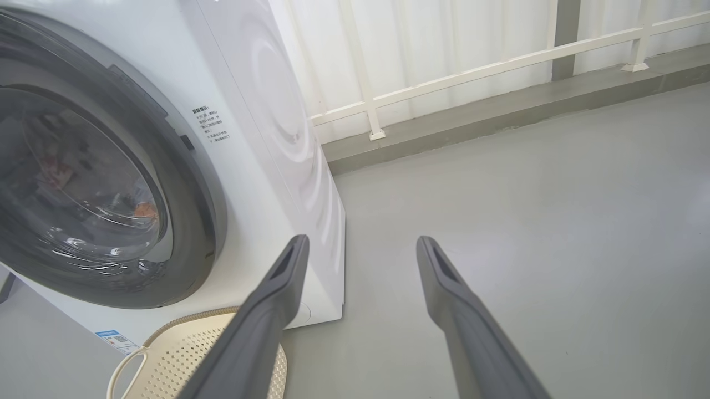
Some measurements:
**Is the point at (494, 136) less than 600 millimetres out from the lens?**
No.

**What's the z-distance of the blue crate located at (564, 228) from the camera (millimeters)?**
No blue crate in view, so I can't say.

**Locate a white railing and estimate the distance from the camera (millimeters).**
(471, 72), 1166 millimetres

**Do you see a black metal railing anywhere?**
No.

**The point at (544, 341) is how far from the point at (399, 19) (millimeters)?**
1214 millimetres.

